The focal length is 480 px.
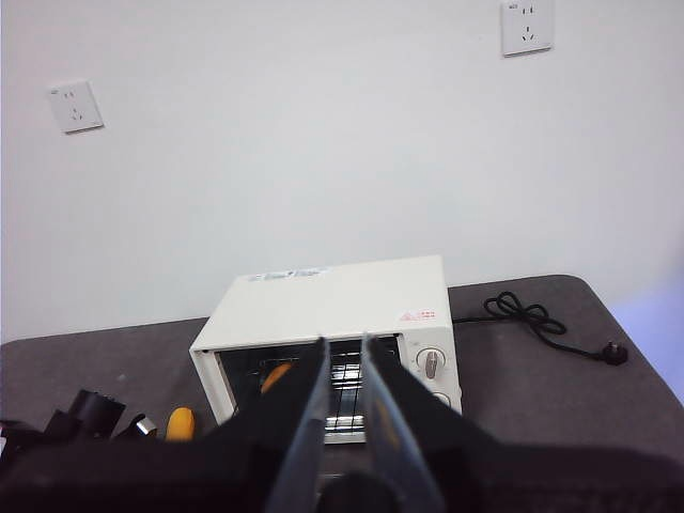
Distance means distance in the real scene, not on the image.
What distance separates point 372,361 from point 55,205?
45.09 inches

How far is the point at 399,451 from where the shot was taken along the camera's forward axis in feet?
0.289

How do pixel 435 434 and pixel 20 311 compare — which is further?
pixel 20 311

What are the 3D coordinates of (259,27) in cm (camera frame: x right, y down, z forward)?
(-16.7, -41.6, 88.3)

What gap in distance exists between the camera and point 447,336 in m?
0.614

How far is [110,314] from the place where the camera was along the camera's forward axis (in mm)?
1163

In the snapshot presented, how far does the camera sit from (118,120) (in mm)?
965

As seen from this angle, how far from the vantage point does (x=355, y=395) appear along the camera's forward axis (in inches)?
30.42

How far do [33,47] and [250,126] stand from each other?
0.427m

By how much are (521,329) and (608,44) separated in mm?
543

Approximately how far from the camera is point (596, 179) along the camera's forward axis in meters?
0.975

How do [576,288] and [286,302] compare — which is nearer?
[286,302]

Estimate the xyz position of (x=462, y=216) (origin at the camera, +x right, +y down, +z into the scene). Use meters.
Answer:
(0.236, -0.082, 1.018)

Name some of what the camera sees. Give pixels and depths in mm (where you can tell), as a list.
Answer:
- oven [332,299]: 713 mm
- potato [276,377]

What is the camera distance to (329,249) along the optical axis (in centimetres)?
106.4

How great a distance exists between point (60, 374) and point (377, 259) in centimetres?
72.1

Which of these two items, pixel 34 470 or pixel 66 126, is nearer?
pixel 34 470

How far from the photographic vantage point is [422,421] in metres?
0.086
